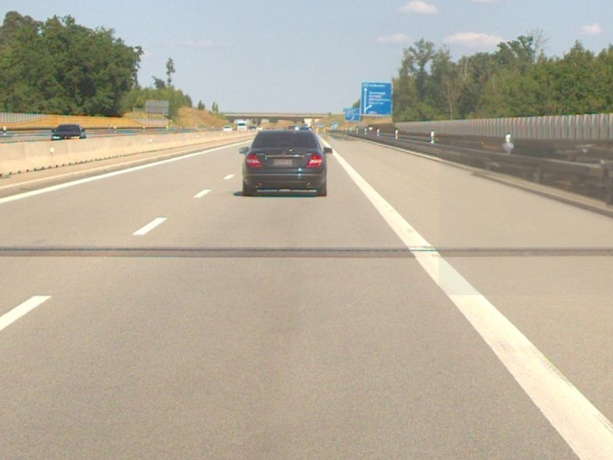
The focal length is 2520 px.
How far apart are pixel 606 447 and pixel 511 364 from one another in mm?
3893

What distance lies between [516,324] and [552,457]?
745 centimetres

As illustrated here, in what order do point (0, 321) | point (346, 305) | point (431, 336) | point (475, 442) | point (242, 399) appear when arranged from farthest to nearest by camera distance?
point (346, 305), point (0, 321), point (431, 336), point (242, 399), point (475, 442)

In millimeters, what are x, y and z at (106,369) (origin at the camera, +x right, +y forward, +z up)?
(-1237, 15621, -852)

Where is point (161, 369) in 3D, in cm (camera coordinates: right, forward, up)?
(-90, 1565, -85)

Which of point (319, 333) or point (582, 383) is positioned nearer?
point (582, 383)

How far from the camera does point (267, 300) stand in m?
21.3

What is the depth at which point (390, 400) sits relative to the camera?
1398cm

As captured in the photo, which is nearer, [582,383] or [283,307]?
[582,383]

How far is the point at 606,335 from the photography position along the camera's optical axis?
1809 centimetres

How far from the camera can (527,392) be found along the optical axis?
566 inches

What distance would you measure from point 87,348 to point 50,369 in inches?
53.5

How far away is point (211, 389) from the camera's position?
14.5m

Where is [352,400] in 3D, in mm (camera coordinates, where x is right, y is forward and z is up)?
(257, 13974, -937)

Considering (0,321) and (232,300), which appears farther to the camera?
(232,300)

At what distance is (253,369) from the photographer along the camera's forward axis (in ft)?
51.3

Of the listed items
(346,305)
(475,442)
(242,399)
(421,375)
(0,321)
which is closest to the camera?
(475,442)

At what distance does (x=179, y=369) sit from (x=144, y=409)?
6.93 ft

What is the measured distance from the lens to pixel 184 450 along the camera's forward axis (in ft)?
38.9

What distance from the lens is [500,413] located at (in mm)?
13461

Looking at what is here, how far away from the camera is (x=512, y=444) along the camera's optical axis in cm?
1191

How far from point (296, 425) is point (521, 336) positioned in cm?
538

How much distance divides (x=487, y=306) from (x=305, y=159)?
29.4m
